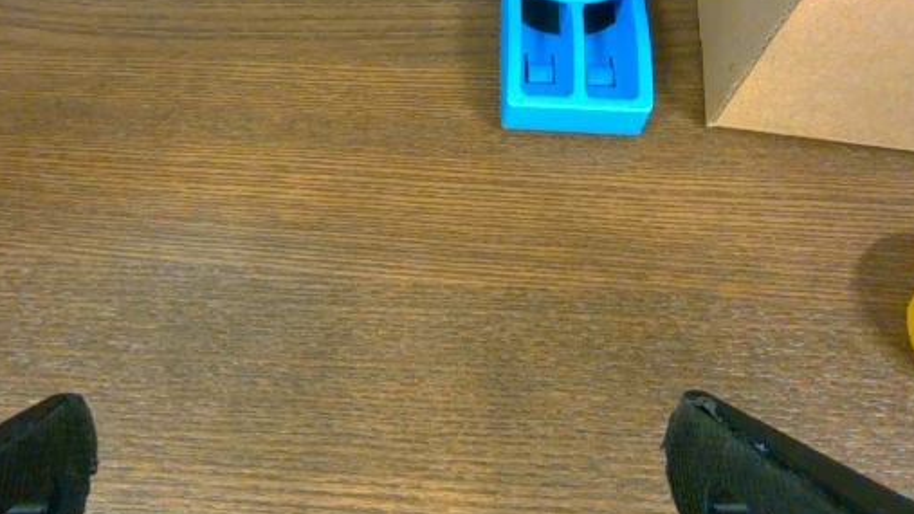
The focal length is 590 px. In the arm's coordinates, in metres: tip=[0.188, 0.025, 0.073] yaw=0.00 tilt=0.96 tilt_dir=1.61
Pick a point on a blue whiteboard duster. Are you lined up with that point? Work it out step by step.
Blue whiteboard duster: at (575, 24)
Where the gripper would land, going straight down: (401, 472)
Offset right in the image ≈ 0.068 m
Offset up in the image ≈ 0.154 m
Image right, in the arm's axes = (cos(yaw), sin(yaw)) = (cos(0.00), sin(0.00)) = (1.000, 0.000)
Image up, in the arm's axes = (-sin(yaw), cos(yaw)) = (0.000, 1.000)
Move = offset right * image right + offset up * image up = 0.068 * (1.000, 0.000) + 0.154 * (0.000, 1.000) = (0.068, 0.154) m
Target = tip + move = (0.188, 0.025) + (0.068, 0.154) = (0.256, 0.179) m
Distance to move = sqrt(0.068^2 + 0.154^2) = 0.168 m
Lined up (within 0.02 m)? 0.168 >= 0.02, so no
